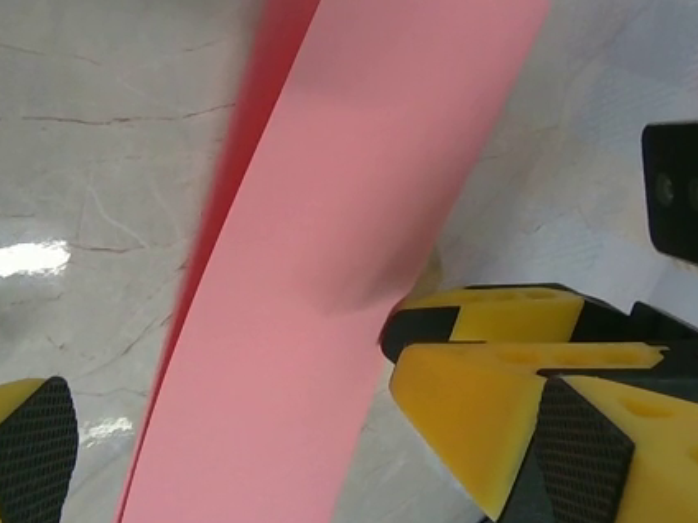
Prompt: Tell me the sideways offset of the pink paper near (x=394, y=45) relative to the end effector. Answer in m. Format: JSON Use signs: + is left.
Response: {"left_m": -0.021}

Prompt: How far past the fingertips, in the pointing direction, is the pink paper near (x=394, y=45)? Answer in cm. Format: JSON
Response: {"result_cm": 7.4}

